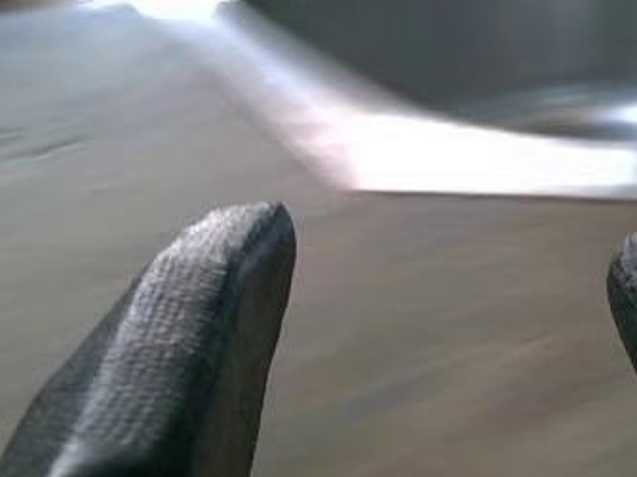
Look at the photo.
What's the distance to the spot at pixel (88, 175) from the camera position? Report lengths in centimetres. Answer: The depth is 20.5 centimetres.
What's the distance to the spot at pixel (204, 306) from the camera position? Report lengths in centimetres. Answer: The depth is 7.3 centimetres.
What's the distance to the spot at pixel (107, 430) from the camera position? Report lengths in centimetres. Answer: The depth is 6.3 centimetres.
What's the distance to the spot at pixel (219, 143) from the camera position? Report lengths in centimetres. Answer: The depth is 21.4 centimetres.
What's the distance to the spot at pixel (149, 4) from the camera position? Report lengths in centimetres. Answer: The depth is 36.8 centimetres.
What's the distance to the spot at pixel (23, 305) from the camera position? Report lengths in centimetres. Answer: The depth is 15.5 centimetres.
